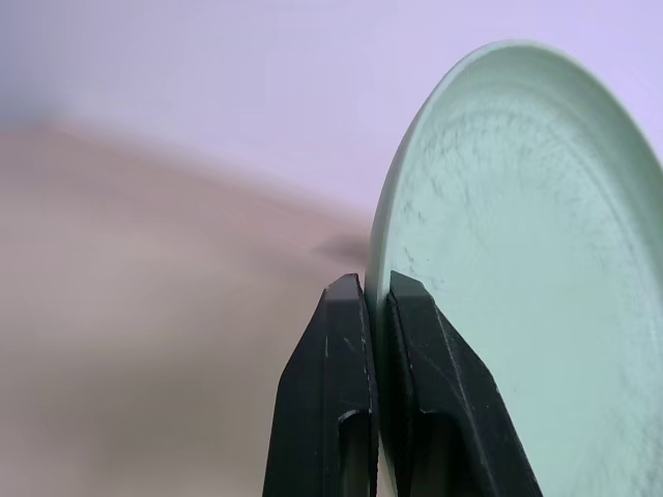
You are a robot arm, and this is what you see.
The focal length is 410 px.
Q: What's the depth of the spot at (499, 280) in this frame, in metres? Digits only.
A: 0.139
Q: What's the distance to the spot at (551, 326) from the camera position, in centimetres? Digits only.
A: 15.0
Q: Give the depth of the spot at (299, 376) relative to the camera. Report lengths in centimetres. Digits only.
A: 6.5
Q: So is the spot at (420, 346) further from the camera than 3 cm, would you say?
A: yes
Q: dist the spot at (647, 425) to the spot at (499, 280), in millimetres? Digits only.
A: 101
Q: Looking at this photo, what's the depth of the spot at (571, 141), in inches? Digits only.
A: 6.8
